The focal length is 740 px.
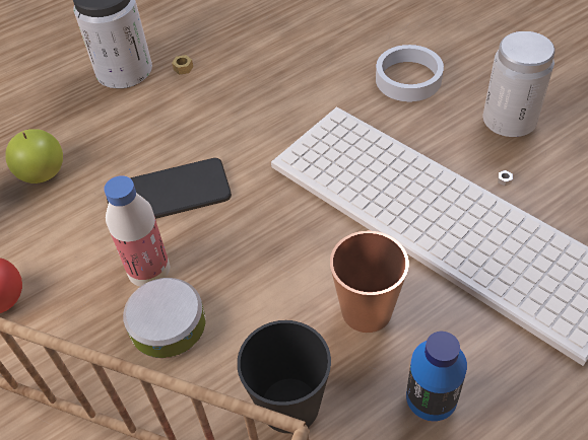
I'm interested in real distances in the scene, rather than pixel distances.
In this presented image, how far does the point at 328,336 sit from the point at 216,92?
1.384 ft

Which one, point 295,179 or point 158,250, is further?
point 295,179

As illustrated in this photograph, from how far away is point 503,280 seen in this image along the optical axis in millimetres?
807

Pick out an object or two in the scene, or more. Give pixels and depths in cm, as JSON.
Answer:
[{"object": "bottle", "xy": [436, 376], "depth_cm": 66.8}, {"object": "jar", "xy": [518, 83], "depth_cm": 88.7}, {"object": "nut", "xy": [182, 64], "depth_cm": 108.7}, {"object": "can", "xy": [165, 317], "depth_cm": 77.8}]

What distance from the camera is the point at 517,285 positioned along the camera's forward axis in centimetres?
80.2

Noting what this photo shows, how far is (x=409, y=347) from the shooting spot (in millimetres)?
781

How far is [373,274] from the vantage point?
31.60 inches

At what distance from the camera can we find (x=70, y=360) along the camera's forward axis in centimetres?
79.1

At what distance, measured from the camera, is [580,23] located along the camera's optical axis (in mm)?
1097

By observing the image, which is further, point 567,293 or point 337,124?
point 337,124

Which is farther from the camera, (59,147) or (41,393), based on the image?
(59,147)

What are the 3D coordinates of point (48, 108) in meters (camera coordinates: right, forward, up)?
(-0.348, 1.044, 0.158)

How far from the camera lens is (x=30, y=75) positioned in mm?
1092

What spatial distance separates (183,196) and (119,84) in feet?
0.78

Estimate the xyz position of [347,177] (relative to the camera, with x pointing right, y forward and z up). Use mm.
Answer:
(66, 911, 52)

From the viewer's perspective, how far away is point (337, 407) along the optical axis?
0.74 meters

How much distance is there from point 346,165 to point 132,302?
31.5cm

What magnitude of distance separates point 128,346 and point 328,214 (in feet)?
0.93
